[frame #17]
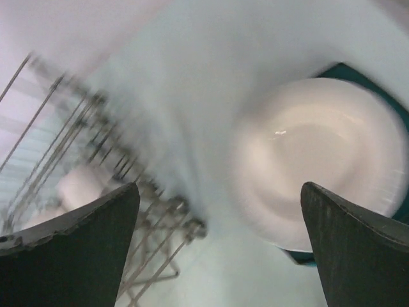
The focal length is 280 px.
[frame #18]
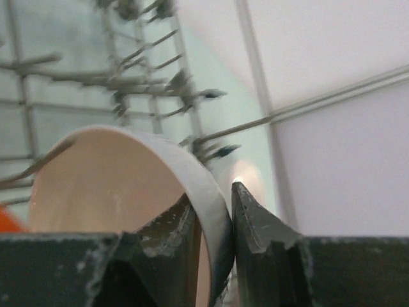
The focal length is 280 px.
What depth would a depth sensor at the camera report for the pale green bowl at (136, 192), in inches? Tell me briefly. Its depth is about 6.2 inches.
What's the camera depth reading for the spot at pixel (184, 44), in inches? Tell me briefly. The camera is 20.8 inches from the spot at pixel (184, 44).
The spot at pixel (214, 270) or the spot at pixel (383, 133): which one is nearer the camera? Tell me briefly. It's the spot at pixel (214, 270).
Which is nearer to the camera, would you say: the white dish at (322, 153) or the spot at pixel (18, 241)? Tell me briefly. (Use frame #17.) The spot at pixel (18, 241).
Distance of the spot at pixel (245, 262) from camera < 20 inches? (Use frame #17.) yes
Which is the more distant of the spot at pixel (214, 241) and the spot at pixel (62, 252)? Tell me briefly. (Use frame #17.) I think the spot at pixel (214, 241).
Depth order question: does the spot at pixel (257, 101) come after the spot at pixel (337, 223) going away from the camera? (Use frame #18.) yes
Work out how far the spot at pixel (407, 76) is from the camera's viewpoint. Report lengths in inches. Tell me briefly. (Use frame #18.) Around 25.5 inches.
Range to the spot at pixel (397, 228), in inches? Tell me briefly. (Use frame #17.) Somewhere near 3.1 inches.
